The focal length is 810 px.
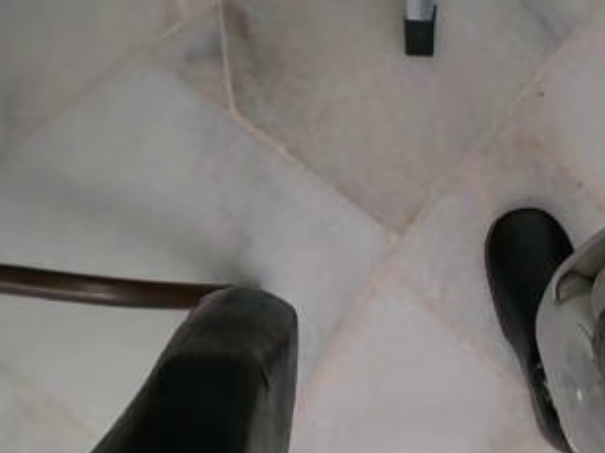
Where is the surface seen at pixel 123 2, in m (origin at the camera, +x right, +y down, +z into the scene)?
(-0.141, -0.178, 0.674)

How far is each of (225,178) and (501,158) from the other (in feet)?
0.717

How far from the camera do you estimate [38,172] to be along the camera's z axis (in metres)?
0.685

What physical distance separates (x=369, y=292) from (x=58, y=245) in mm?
258

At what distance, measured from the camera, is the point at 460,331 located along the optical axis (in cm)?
61.7

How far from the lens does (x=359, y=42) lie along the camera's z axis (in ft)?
2.086

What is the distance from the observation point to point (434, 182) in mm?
623

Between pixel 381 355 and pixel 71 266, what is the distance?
0.263 meters

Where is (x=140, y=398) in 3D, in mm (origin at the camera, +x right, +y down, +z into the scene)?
(-15, 16, 75)

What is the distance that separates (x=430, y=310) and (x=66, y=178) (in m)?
0.314

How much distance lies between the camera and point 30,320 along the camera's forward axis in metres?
0.685

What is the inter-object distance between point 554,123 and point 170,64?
1.009ft

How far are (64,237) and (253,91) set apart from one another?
7.70 inches

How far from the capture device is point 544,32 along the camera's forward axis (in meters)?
0.609

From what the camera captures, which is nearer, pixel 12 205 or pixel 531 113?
pixel 531 113

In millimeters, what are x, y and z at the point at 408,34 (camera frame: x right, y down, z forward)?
(81, -144, 610)

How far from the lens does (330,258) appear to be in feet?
2.093

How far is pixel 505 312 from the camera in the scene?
1.958 feet

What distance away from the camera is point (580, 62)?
60.4cm
